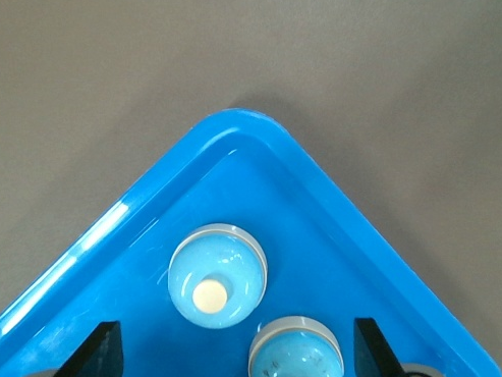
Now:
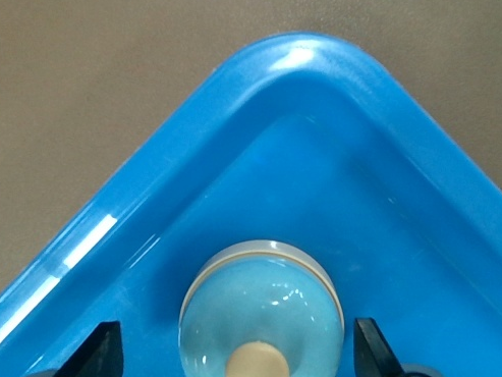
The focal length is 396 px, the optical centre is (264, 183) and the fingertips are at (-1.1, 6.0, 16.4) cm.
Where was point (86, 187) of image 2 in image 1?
[113, 187]
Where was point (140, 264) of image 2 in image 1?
[146, 235]
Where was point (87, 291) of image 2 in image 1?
[103, 260]
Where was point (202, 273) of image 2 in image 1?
[184, 241]
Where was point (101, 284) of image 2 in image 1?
[115, 253]
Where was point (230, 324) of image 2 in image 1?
[198, 270]
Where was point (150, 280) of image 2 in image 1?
[152, 245]
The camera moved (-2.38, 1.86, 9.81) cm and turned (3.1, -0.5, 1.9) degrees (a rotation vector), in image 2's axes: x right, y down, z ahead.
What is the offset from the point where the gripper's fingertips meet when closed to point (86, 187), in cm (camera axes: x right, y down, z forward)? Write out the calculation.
In image 1: (113, 187)
Lens distortion: small
Corrected for the turn = (113, 187) rotated by (-3.1, 0.5, -1.9) degrees = (117, 213)
Disparity in x = 117 - 86 = 31 px
Pixels from centre = 117 - 264 = -147 px
Depth = (focal length × move right - pixels from centre × move ahead) / disparity = (396 × (-2.38) - (-147) × 9.81) / 31 = (-942.48 - (-1442.07)) / 31 = 499.59 / 31 = 16.1 cm
Right of the camera = (x - centre x) × depth / focal length = (86 - 264) × 16.1 / 396 = -7.2 cm
Down from the camera = (y - centre y) × depth / focal length = (187 - 183) × 16.1 / 396 = 0.2 cm
Offset = (right, down, depth) - fingertips = (-7.2, 0.2, 16.1) - (-1.1, 6.0, 16.4) = (-6.1, -5.8, -0.3) cm
If I closed now, would that point be between the fingertips? no
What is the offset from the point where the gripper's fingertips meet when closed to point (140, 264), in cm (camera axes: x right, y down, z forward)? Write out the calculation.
In image 1: (146, 235)
Lens distortion: small
Corrected for the turn = (146, 235) rotated by (-3.1, 0.5, -1.9) degrees = (151, 261)
Disparity in x = 151 - 140 = 11 px
Pixels from centre = 151 - 264 = -113 px
Depth = (focal length × move right - pixels from centre × move ahead) / disparity = (396 × (-2.38) - (-113) × 9.81) / 11 = (-942.48 - (-1108.53)) / 11 = 166.05 / 11 = 15.1 cm
Right of the camera = (x - centre x) × depth / focal length = (140 - 264) × 15.1 / 396 = -4.7 cm
Down from the camera = (y - centre y) × depth / focal length = (264 - 183) × 15.1 / 396 = 3.1 cm
Offset = (right, down, depth) - fingertips = (-4.7, 3.1, 15.1) - (-1.1, 6.0, 16.4) = (-3.6, -2.9, -1.3) cm
If I closed now, would that point be between the fingertips? no
